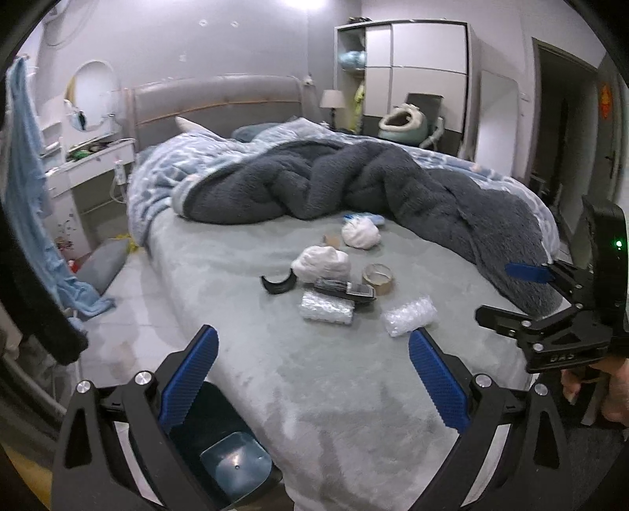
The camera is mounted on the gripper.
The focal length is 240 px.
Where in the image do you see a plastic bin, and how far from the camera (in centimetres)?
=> (232, 460), 42.5 cm
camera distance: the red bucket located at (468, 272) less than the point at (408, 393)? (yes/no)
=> This photo doesn't show any red bucket.
